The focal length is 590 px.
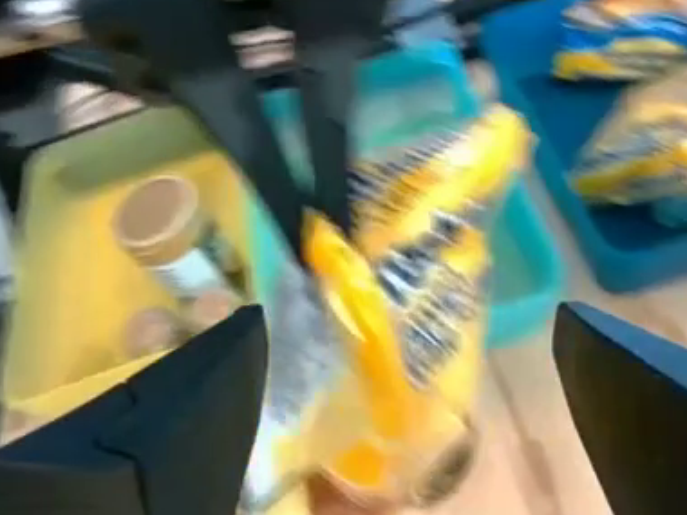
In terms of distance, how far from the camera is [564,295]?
15.71 inches

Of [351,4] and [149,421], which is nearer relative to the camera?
[149,421]

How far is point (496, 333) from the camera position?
14.51 inches

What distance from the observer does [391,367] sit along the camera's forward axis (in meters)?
0.122

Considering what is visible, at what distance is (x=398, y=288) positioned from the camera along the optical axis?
0.493 feet

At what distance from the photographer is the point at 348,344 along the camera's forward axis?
0.126m

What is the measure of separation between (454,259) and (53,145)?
488mm

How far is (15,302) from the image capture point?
452 mm

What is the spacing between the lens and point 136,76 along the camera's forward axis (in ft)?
0.447

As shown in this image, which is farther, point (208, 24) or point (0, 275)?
point (0, 275)

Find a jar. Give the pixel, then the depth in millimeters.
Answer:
[156, 212], 398 millimeters

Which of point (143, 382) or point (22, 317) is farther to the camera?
point (22, 317)

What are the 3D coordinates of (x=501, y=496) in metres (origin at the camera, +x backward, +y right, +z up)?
(-0.344, 0.092, -0.139)

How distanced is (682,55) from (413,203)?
406 millimetres

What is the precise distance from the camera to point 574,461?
343 millimetres

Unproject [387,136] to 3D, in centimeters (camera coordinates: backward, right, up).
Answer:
(-52.5, 4.0, 10.9)

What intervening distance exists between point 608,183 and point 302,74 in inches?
12.38

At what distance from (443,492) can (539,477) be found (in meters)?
0.057
